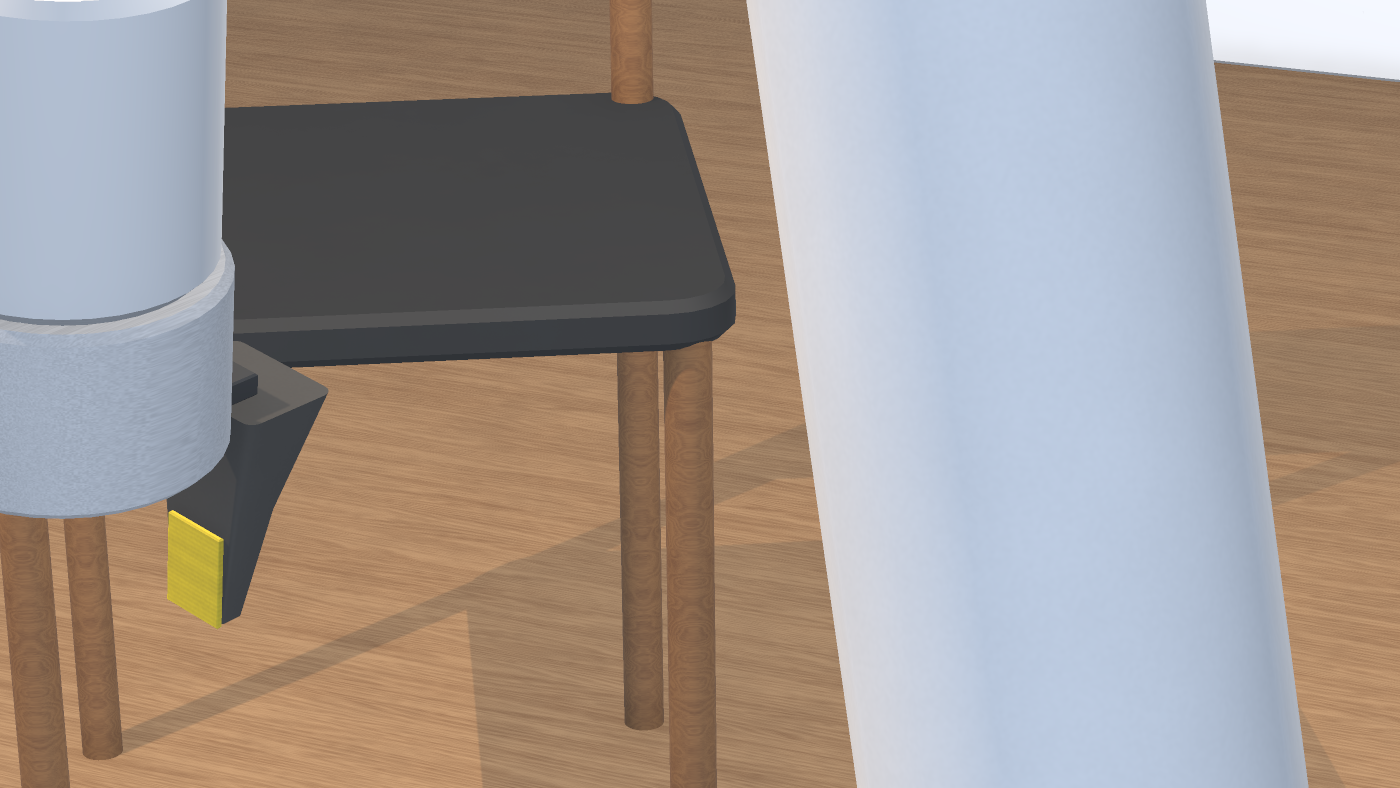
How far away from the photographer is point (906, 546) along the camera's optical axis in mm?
360

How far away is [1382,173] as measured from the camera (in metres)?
3.694

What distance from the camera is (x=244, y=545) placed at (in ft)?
2.799

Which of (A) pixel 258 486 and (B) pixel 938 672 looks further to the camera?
(A) pixel 258 486

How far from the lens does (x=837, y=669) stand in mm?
2626

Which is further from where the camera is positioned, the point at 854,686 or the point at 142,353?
the point at 142,353

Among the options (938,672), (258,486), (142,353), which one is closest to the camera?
(938,672)

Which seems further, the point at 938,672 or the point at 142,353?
the point at 142,353

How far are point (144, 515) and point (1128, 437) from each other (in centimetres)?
259.9

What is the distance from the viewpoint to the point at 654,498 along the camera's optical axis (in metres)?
2.478

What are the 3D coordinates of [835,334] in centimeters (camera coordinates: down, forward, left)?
(-0.6, 36.3, -1.4)

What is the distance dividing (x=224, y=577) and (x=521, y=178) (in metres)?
1.381

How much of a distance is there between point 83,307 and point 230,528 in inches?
4.23

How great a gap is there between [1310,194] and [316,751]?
149.6cm

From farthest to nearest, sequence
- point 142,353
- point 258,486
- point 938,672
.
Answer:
point 258,486 > point 142,353 > point 938,672

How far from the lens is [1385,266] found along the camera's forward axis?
342.9 centimetres

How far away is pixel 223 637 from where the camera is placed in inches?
105.86

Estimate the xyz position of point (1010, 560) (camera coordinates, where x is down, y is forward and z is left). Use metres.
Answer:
(0.016, 0.355, -0.031)

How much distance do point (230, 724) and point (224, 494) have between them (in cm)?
173.7

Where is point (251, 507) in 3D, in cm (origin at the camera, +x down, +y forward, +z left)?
(2.7, 84.7, 10.6)

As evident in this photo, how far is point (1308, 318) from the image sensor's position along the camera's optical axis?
329.9 cm

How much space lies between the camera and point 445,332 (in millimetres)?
2004
